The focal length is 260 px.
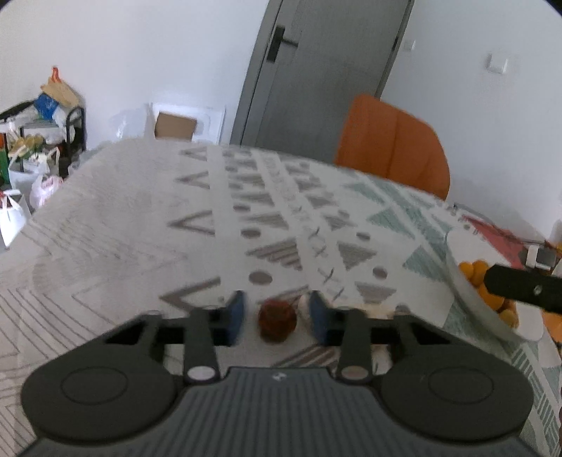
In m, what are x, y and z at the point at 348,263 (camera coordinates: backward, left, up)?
(-0.247, -0.067, -0.027)

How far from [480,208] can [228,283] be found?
1116 millimetres

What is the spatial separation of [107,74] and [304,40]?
3.953 feet

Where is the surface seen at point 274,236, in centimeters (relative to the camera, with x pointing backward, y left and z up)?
(-24.3, 0.5, -0.1)

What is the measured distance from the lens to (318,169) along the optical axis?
0.43 meters

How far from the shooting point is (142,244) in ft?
0.62

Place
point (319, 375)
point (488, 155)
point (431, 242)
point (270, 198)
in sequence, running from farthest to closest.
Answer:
point (488, 155), point (431, 242), point (270, 198), point (319, 375)

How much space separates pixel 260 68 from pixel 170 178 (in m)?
1.37

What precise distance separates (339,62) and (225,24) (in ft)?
2.40

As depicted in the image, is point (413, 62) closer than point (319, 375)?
No

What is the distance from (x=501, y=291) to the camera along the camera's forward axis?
4.47 inches

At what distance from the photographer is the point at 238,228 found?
23.9 centimetres

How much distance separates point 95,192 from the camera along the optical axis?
224 mm

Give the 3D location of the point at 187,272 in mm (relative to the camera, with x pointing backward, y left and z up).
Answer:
(-182, 68, -27)

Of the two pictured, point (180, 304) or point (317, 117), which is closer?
point (180, 304)

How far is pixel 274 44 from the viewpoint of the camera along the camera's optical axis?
1.22m

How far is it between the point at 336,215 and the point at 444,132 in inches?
45.44

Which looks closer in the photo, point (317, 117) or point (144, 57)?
point (144, 57)

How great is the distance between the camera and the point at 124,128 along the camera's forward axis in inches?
46.54

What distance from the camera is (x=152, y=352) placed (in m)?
0.07

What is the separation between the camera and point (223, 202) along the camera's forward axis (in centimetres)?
27.0

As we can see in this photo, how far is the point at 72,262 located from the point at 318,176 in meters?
0.35

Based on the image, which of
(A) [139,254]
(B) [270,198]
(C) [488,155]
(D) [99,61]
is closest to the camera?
(A) [139,254]
